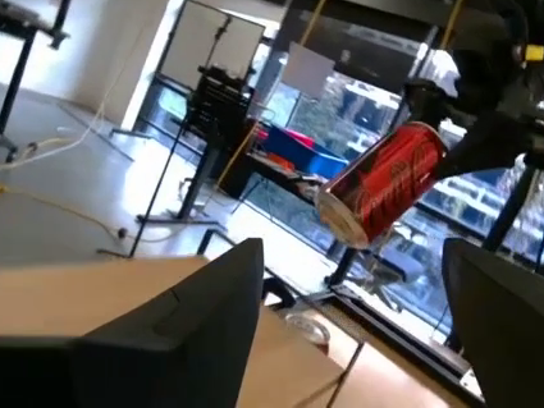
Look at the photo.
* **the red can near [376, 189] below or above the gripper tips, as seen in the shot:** above
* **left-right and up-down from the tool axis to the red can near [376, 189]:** right by 4.3 cm, then down by 7.3 cm
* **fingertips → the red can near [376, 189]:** 25.1 cm
